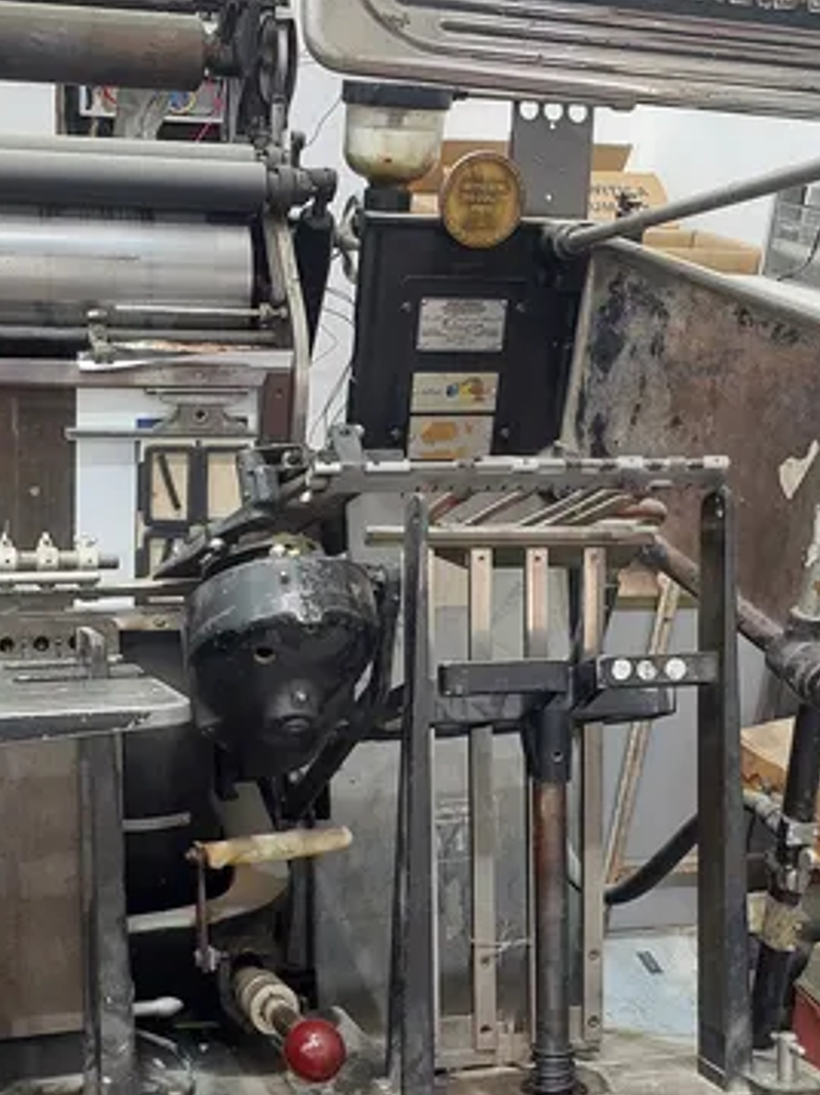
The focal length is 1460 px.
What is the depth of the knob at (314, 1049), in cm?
125.0
